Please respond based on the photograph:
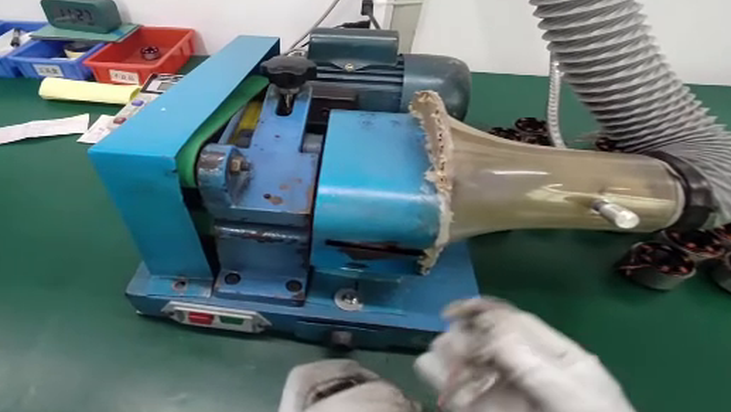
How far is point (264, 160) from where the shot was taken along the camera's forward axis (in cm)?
30.7

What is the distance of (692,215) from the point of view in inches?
13.96

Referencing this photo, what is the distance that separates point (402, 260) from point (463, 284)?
10.1cm

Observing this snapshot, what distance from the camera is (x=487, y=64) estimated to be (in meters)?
0.90

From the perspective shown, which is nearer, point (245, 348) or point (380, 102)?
point (245, 348)

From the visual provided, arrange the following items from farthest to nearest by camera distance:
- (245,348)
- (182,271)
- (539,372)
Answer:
(245,348) > (182,271) > (539,372)

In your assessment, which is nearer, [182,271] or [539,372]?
[539,372]

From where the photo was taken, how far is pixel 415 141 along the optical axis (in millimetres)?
325

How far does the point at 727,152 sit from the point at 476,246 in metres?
0.25

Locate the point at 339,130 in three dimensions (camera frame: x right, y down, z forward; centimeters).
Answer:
(-1.9, -7.4, 32.6)

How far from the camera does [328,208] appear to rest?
274 mm

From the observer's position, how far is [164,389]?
14.33 inches

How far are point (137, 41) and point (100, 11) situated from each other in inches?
3.72

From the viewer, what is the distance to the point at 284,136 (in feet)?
1.07

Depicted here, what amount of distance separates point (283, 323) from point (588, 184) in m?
0.26

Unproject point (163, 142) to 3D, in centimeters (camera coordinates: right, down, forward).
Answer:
(-11.4, -4.5, 23.1)

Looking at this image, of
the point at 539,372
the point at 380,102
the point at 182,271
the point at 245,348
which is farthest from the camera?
the point at 380,102

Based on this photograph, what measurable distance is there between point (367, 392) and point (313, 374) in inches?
0.91

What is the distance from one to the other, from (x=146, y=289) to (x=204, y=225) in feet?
0.33

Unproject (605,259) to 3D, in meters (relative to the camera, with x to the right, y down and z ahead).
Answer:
(0.243, 0.064, 0.550)

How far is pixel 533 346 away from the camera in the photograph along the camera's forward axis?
235 millimetres

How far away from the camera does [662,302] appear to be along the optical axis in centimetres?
51.1
